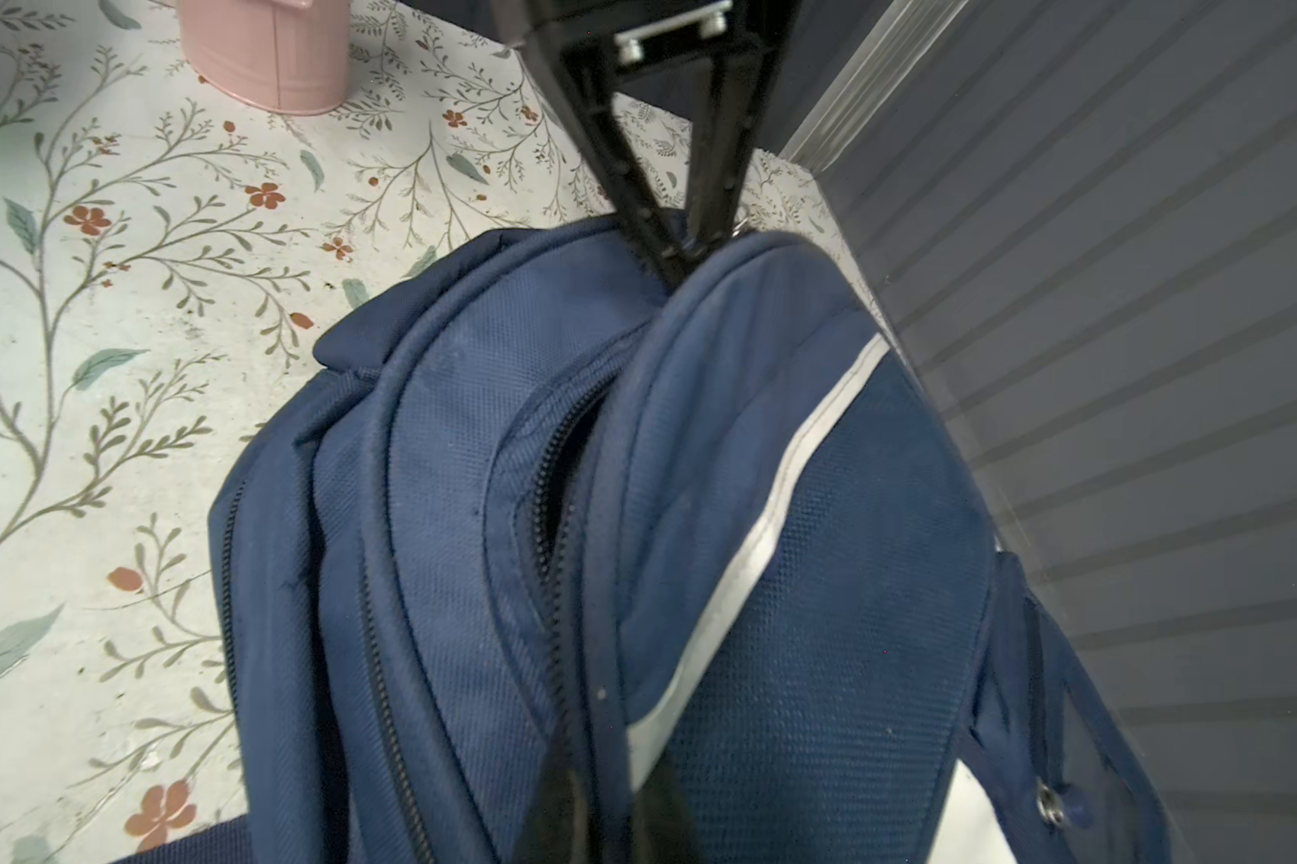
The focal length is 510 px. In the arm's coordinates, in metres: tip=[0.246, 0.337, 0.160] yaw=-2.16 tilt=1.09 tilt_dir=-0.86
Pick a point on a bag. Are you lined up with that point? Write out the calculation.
Bag: at (614, 481)
Spot straight below the gripper: (436, 768)
Offset right in the picture ≈ -0.008 m (as if seen from straight overhead; perspective puts the point's pixel right of the landing spot)
Offset up in the picture ≈ 0.039 m
Picture right, in the arm's axes = (cos(yaw), sin(yaw)) = (cos(-2.16), sin(-2.16)) = (-0.556, -0.831)
Picture up, in the arm's axes = (-sin(yaw), cos(yaw)) = (0.831, -0.556)
Move = offset right · picture right + offset up · picture up = -0.008 · (-0.556, -0.831) + 0.039 · (0.831, -0.556) = (0.037, -0.015) m
Goal = tip + move = (0.246, 0.337) + (0.037, -0.015) = (0.283, 0.322) m
Distance to move = √(0.037² + (-0.015)²) = 0.040 m
Lined up (within 0.02 m)? 0.040 ≥ 0.02, so no
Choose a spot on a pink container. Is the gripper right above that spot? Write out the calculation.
Pink container: at (268, 49)
Spot straight below the gripper: (436, 768)
Offset right in the picture ≈ -0.157 m
Offset up in the picture ≈ 0.329 m
Picture right, in the arm's axes = (cos(yaw), sin(yaw)) = (cos(-2.16), sin(-2.16)) = (-0.556, -0.831)
Picture up, in the arm's axes = (-sin(yaw), cos(yaw)) = (0.831, -0.556)
Move = offset right · picture right + offset up · picture up = -0.157 · (-0.556, -0.831) + 0.329 · (0.831, -0.556) = (0.361, -0.052) m
Goal = tip + move = (0.246, 0.337) + (0.361, -0.052) = (0.607, 0.285) m
Distance to move = √(0.361² + (-0.052)²) = 0.365 m
Lined up (within 0.02 m)? 0.365 ≥ 0.02, so no
